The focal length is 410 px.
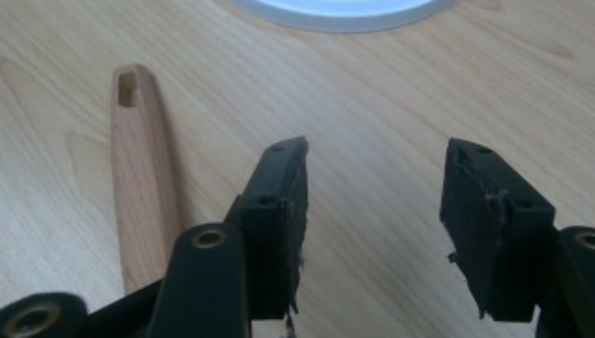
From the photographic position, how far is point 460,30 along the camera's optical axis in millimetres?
223

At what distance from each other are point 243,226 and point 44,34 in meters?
0.206

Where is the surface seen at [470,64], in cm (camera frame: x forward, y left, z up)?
(21.5, -9.5, 5.7)

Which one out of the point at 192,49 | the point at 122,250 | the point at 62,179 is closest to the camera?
the point at 122,250

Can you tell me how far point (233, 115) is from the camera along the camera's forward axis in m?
0.202

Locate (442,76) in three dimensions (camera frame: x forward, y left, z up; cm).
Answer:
(21.1, -7.8, 5.0)

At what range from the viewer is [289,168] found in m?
0.091

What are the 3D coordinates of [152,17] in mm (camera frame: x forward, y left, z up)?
(226, 78, 83)

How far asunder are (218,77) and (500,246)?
0.556 ft

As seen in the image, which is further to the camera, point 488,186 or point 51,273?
point 51,273

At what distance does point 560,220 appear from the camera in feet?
0.596

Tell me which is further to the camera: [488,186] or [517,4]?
[517,4]

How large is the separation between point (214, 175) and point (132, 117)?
0.142ft

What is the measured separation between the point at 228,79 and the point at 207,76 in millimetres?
11

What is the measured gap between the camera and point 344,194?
18.7 cm

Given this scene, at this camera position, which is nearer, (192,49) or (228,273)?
(228,273)

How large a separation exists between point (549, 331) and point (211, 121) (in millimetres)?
166

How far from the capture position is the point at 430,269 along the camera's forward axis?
0.174 meters

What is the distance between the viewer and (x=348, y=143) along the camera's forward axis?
0.196 metres

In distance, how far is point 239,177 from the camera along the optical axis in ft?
0.622

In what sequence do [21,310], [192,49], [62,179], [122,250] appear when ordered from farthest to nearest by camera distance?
[192,49]
[62,179]
[122,250]
[21,310]

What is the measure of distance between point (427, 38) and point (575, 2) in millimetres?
104

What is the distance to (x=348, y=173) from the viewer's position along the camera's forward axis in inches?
7.49
